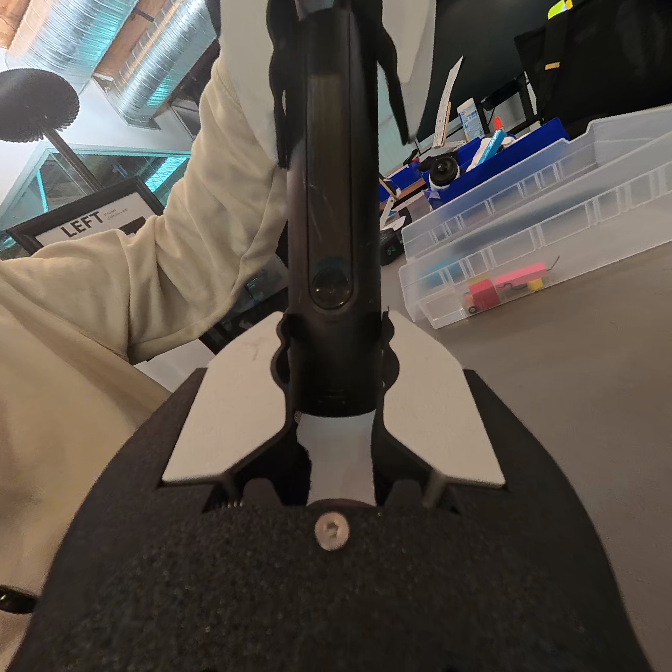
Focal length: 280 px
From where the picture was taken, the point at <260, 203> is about 0.308m away.
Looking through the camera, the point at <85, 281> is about 0.361m away.
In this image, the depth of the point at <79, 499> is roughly 0.310m.
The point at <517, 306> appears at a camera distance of 0.322m.
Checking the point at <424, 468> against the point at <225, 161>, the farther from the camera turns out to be the point at <225, 161>.
